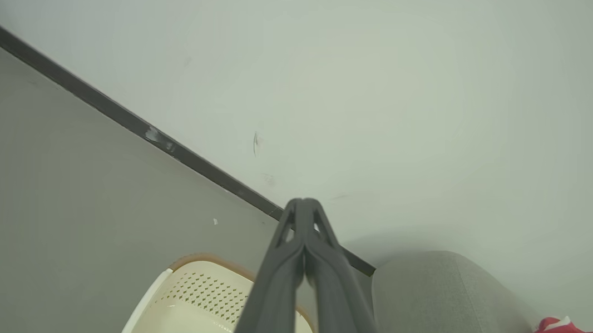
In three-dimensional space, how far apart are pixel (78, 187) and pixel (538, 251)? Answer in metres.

Roughly 1.130 meters.

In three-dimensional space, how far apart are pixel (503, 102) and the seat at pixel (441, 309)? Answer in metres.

Roughly 0.421 meters.

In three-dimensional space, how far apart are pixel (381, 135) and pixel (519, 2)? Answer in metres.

Roughly 0.299 meters.

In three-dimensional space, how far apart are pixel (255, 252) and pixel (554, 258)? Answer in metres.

Roughly 0.860 meters.

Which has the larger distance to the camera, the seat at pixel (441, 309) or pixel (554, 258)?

Pixel (554, 258), by depth.

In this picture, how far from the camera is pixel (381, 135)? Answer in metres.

Somewhere near 0.565 meters.

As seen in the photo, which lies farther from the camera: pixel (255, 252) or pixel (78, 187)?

Pixel (255, 252) is further.

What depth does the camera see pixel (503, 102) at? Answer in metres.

Pixel (503, 102) sits about 0.483 meters away.

